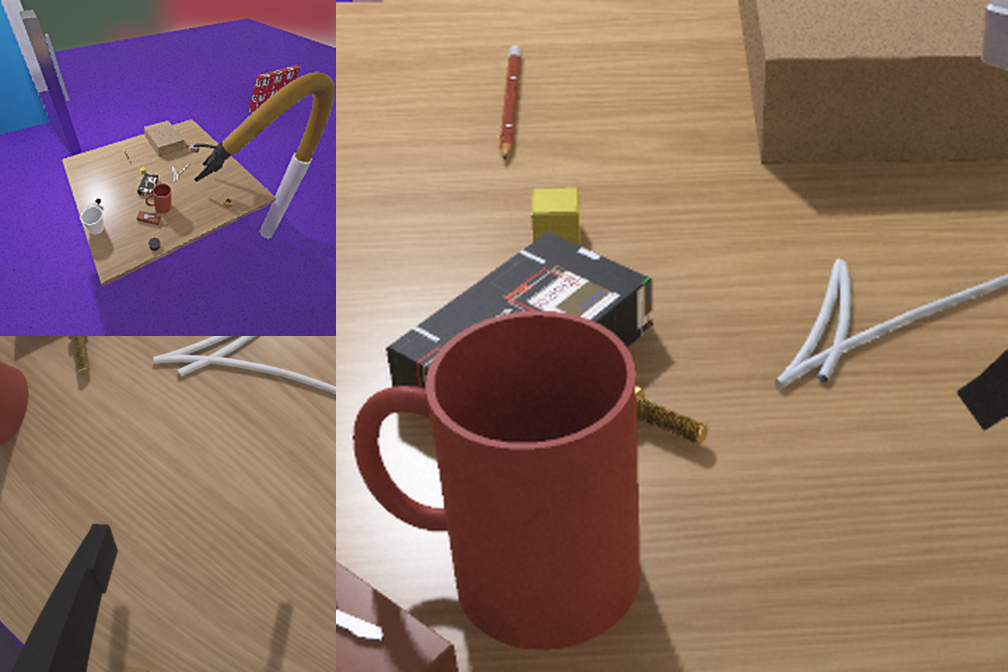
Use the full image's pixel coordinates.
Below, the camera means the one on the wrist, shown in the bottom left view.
How far must I push the gripper forward so the fingertips line up with the bolt near x=80, y=346? No need to be exact. Use a full sentence.

In the pointing direction, the distance still to close between the jaws and the bolt near x=80, y=346 is 12 centimeters.

Does the bolt near x=80, y=346 lie on the left-hand or right-hand side of the gripper? Use a full sentence.

With the gripper as reference, the bolt near x=80, y=346 sits to the left.

